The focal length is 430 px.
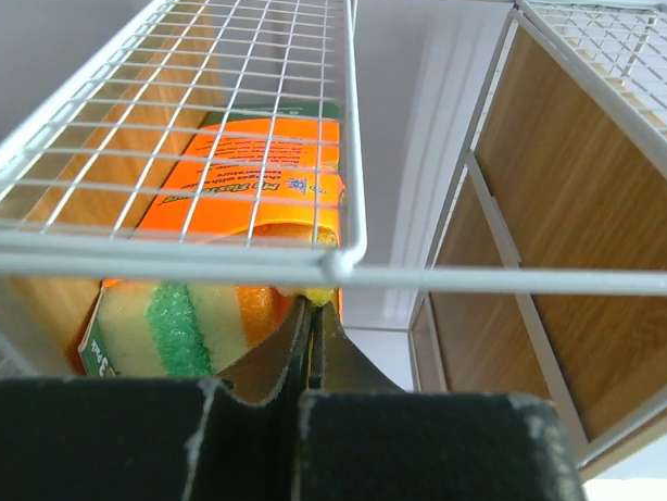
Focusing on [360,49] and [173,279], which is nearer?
[173,279]

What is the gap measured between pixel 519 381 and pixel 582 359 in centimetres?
5.0

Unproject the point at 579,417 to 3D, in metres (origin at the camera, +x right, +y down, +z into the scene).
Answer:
(0.089, 0.061, 0.152)

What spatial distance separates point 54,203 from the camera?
93 millimetres

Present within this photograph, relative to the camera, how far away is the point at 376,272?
77 millimetres

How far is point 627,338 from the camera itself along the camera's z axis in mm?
131

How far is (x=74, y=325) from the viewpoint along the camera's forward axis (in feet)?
0.355

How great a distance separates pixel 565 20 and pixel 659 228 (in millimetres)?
141

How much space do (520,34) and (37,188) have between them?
0.226 metres

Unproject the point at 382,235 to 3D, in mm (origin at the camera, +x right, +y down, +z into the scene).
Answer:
(43, -13, 367)

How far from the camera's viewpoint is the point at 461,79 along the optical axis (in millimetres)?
276

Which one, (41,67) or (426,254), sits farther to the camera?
(426,254)

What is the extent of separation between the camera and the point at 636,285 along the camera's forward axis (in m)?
0.079

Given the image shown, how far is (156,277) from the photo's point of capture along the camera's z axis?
0.239ft

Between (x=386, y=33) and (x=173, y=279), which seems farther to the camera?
(x=386, y=33)

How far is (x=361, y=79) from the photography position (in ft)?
0.896

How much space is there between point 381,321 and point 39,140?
1.190ft

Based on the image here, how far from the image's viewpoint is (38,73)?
267 millimetres

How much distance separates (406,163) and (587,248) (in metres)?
0.181

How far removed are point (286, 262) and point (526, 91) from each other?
187mm

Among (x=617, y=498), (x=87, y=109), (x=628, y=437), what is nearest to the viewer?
(x=87, y=109)

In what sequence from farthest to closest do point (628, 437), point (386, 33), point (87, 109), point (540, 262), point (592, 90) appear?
point (386, 33)
point (540, 262)
point (592, 90)
point (628, 437)
point (87, 109)

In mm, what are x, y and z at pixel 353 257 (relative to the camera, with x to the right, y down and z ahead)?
(4, 1, 78)
